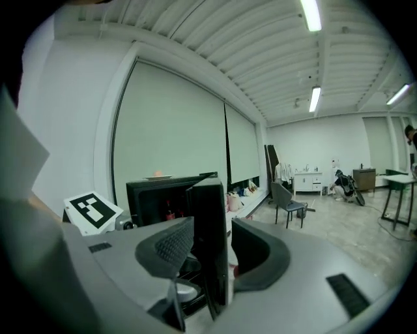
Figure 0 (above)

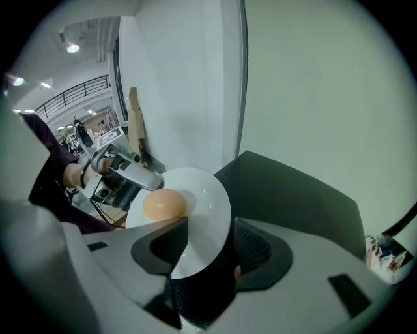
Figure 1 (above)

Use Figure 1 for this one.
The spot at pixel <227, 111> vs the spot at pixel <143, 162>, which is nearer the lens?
spot at pixel <227, 111>
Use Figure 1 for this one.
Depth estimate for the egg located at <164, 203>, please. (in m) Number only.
0.09
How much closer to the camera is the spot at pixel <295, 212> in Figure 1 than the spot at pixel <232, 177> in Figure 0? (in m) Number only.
1.80
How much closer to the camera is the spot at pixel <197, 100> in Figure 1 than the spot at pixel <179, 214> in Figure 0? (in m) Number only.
0.08
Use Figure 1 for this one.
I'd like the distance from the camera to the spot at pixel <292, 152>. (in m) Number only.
0.43
